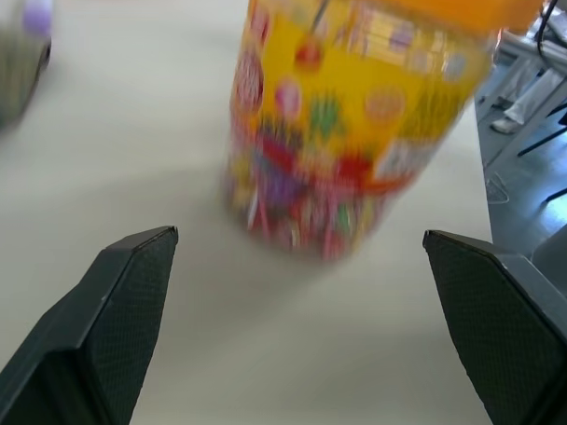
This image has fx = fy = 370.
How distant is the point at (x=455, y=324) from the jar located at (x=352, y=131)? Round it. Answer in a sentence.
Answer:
The distance is about 4 in.
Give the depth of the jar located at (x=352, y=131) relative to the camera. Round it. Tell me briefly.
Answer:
About 7 in.
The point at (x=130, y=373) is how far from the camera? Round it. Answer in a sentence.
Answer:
The depth is 3 in.
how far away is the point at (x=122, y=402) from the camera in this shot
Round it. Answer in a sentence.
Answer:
The depth is 3 in.
